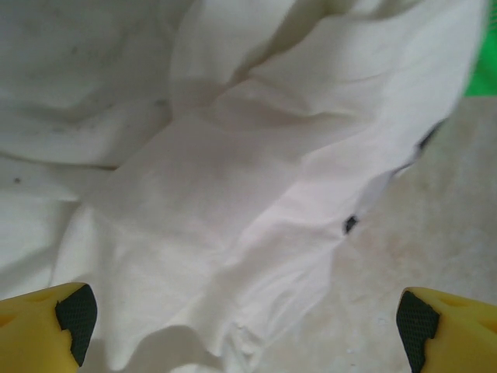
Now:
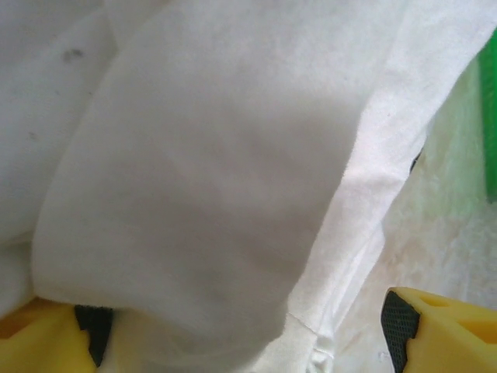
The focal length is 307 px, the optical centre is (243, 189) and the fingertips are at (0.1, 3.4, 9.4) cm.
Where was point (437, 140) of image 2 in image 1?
[439, 173]
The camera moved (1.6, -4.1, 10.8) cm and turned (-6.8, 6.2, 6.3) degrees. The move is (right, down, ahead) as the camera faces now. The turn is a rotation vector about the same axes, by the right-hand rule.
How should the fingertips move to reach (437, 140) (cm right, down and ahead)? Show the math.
In image 1: (439, 173)
Lens distortion: small
With the camera's turn undone = (439, 173) rotated by (6.8, -6.2, -6.3) degrees = (393, 119)
Disparity in x = 393 - 437 = -44 px
Pixels from centre = 393 - 243 = 150 px
Depth = (focal length · move right - pixels from centre · move ahead) / disparity = (307 · 1.6 - 150 · 10.8) / (-44) = (491.2 - 1620) / (-44) = -1128.8 / (-44) = 25.7 cm
Right of the camera ≈ 16.5 cm
Down from the camera ≈ -4.1 cm
From the fingertips = (right, down, depth) - fingertips = (16.5, -4.1, 25.7) - (0.1, 3.4, 9.4) = (16.4, -7.5, 16.3) cm
Between the fingers? no
